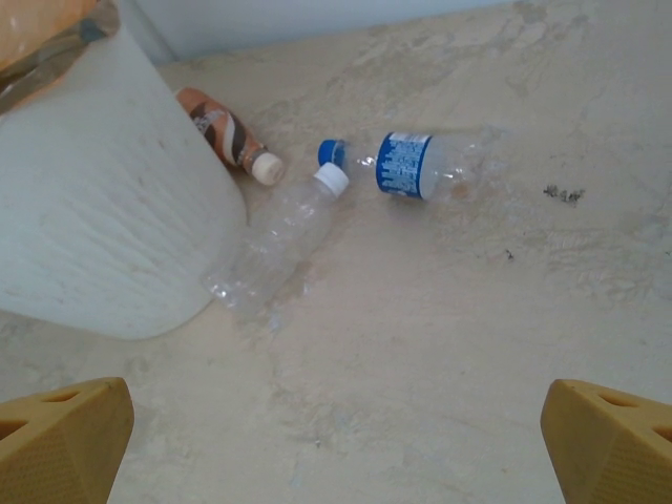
**Measured horizontally, which is nearer the left border of the photo: the bottle seen at <292, 225> or the blue label seen at <402, 151>?**
The bottle.

**A bar sliding in from the right side of the image would reach which one last, the blue label seen at <402, 151> or the bottle seen at <292, 225>?**
The bottle.

